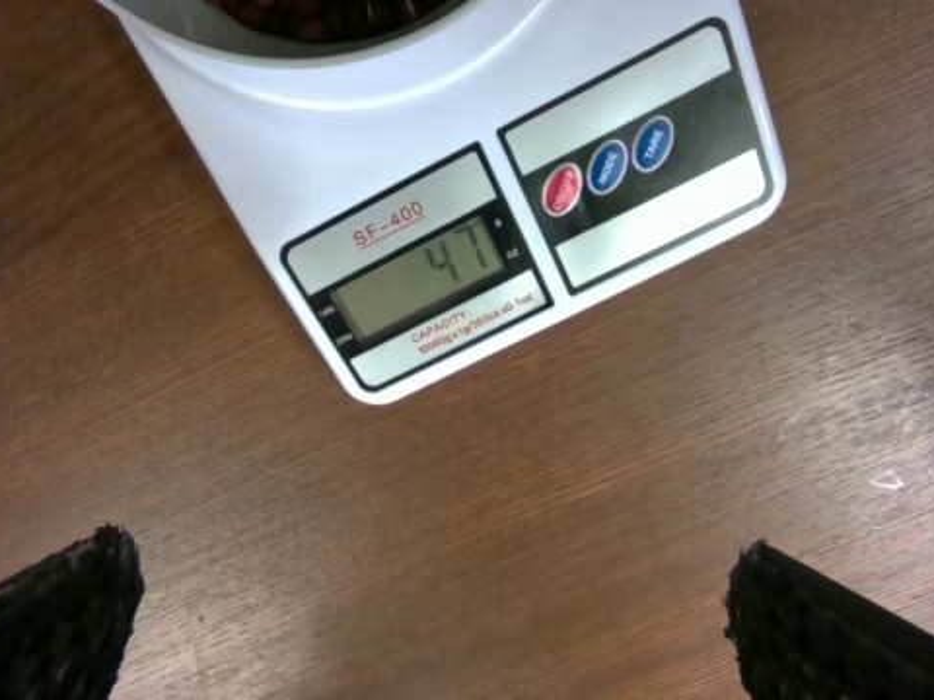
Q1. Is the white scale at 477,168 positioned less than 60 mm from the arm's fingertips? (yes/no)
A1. no

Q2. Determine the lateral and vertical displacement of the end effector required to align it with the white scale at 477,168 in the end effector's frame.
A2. right: 9 mm and up: 39 mm

